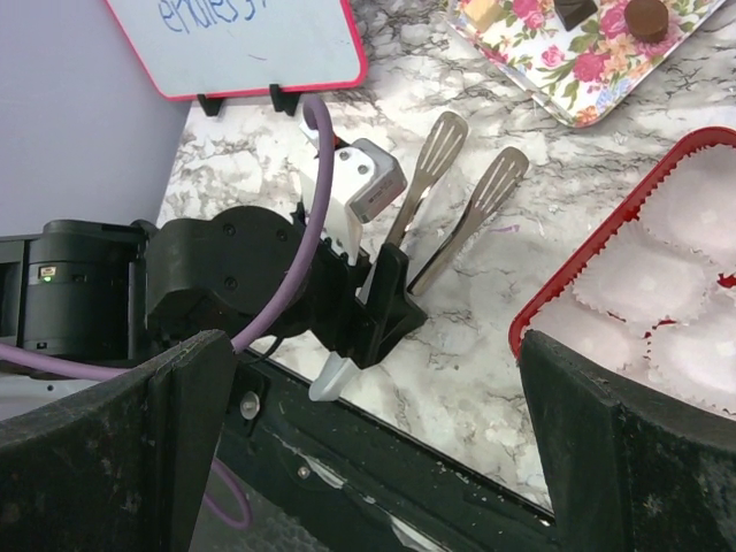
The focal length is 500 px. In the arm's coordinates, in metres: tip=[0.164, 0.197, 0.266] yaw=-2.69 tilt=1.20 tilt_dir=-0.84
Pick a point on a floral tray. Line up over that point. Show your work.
Floral tray: pixel (580, 68)
Where the gripper would land: (595, 375)
Error right in the picture ≈ 0.015 m (measured in the arm's xy plane; from this camera angle, the point appears left of the landing spot)
Error up in the picture ≈ 0.235 m
Picture right, in the arm's axes = (cos(yaw), sin(yaw)) = (cos(-2.69), sin(-2.69)) = (-0.900, -0.436)
Picture up, in the arm's axes = (-sin(yaw), cos(yaw)) = (0.436, -0.900)
Move = error right × picture right + error up × picture up = 0.015 × (-0.900, -0.436) + 0.235 × (0.436, -0.900) = (0.089, -0.218) m
Goal = tip + move = (0.164, 0.197) + (0.089, -0.218) = (0.253, -0.021) m
Length of the move = √(0.089² + (-0.218)²) = 0.235 m
Lined up to begin with (within 0.02 m)? 0.235 ≥ 0.02, so no
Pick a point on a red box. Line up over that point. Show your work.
Red box: pixel (715, 135)
Where the gripper would land: (595, 375)
Error right in the picture ≈ 0.094 m
Error up in the picture ≈ 0.132 m
Picture right, in the arm's axes = (cos(yaw), sin(yaw)) = (cos(-2.69), sin(-2.69)) = (-0.900, -0.436)
Picture up, in the arm's axes = (-sin(yaw), cos(yaw)) = (0.436, -0.900)
Move = error right × picture right + error up × picture up = 0.094 × (-0.900, -0.436) + 0.132 × (0.436, -0.900) = (-0.027, -0.160) m
Goal = tip + move = (0.164, 0.197) + (-0.027, -0.160) = (0.137, 0.037) m
Length of the move = √((-0.027)² + (-0.160)²) = 0.162 m
Lined up to begin with (within 0.02 m)? 0.162 ≥ 0.02, so no
